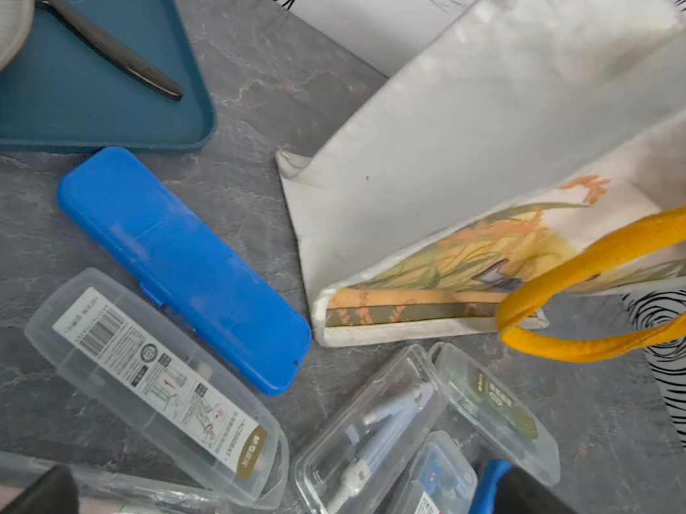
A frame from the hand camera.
Suppose the image were accidentally flipped top-to-bottom. On which side of centre would the blue case at 195,275 then be, right or left?
A: right
B: left
B: left
Assuming grippers parked at each side edge of the image and the closer one picks things up, will the right gripper pick up the blue case at 195,275?
A: yes
B: no
B: no
